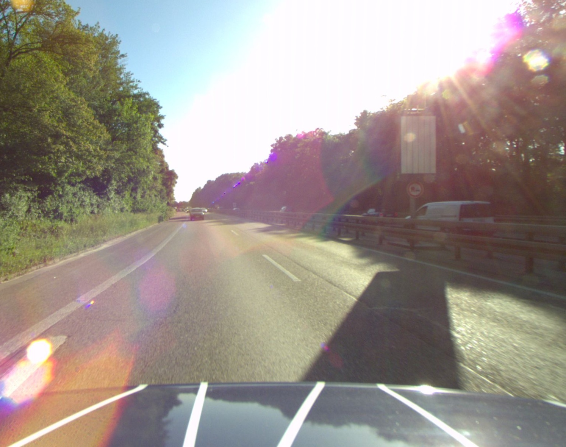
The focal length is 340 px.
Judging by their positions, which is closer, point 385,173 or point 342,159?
point 385,173

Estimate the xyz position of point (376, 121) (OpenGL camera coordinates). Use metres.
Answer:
(12.39, 14.49, -52.53)

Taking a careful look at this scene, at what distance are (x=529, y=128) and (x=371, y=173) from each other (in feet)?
50.7

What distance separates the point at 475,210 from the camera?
666 inches

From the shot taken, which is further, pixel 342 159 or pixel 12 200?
pixel 342 159

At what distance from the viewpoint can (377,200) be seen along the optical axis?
47074 millimetres

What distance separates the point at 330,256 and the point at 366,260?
1.21 metres

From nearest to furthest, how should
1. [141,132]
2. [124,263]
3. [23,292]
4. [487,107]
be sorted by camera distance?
1. [23,292]
2. [124,263]
3. [487,107]
4. [141,132]

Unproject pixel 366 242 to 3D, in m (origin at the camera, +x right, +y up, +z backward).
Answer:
(3.39, -0.79, -16.38)

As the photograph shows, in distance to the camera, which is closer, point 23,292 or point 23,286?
point 23,292

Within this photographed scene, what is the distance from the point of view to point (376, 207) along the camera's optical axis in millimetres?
47983

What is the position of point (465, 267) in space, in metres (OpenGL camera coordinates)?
(4.41, -1.09, -10.14)

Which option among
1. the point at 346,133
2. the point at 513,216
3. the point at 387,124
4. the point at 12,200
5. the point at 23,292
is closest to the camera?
the point at 23,292

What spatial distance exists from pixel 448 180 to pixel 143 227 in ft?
93.4

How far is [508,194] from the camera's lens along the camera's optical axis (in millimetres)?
29797

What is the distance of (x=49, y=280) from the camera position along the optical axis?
7575 millimetres

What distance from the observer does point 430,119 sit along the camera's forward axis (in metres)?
13.3

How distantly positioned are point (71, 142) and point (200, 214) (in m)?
28.4

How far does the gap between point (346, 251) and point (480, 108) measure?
699 inches

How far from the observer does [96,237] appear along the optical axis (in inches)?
600

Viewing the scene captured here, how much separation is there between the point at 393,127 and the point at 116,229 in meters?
34.2

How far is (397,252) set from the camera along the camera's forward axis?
42.9 ft

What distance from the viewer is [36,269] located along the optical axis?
28.0 feet
